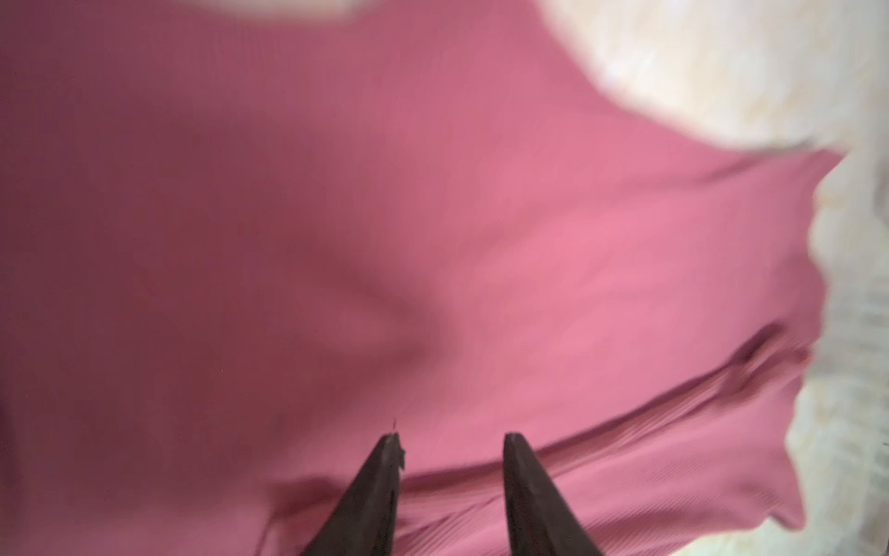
1. What offset, measured in the gripper's frame, separates the fingertips from the pink cloth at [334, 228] (m)? Format: JSON Use signs: + is right and down and forward.
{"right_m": -0.038, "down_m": -0.053, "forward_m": 0.041}
